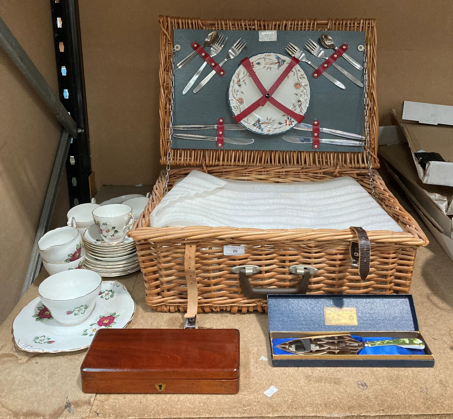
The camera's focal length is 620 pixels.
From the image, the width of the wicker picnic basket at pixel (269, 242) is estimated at 21 in.
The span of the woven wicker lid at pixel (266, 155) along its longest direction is 20 in.
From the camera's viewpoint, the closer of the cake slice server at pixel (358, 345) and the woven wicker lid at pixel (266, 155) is the cake slice server.
